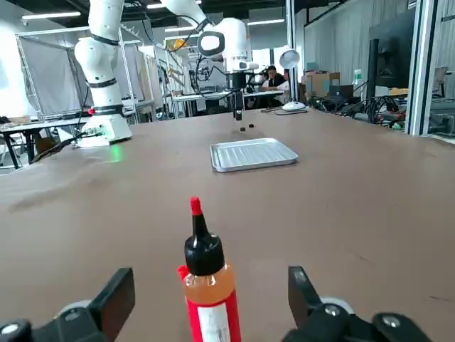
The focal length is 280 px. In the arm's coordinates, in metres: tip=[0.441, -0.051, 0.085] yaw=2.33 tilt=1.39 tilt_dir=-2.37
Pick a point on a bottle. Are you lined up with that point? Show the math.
Bottle: at (207, 274)
Going straight down, the gripper lands at: (213, 268)
Error right in the image ≈ -0.003 m
Error up in the image ≈ -0.001 m
Image right, in the arm's axes = (cos(yaw), sin(yaw)) = (cos(2.33), sin(2.33)) = (-0.688, 0.725)
Image up, in the arm's axes = (-sin(yaw), cos(yaw)) = (-0.725, -0.688)
Move = error right * image right + error up * image up = -0.003 * (-0.688, 0.725) + (-0.001) * (-0.725, -0.688) = (0.003, -0.001) m
Goal = tip + move = (0.441, -0.051) + (0.003, -0.001) = (0.444, -0.052) m
Length of the move = sqrt(0.003^2 + (-0.001)^2) = 0.003 m
Lined up (within 0.02 m)? 0.003 < 0.02, so yes
